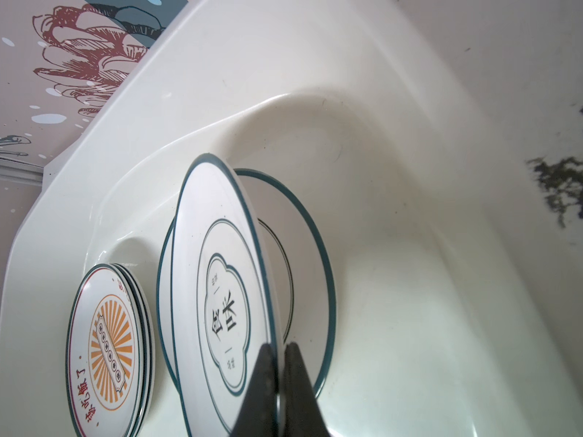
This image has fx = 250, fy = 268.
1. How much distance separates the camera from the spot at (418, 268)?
13.4 centimetres.
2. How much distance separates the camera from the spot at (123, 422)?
23.1 centimetres.
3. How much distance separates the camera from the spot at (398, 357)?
13.4 centimetres.
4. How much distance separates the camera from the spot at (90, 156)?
19.8 centimetres.
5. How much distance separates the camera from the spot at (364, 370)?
14.2 centimetres.
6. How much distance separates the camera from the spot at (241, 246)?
14.0 centimetres.
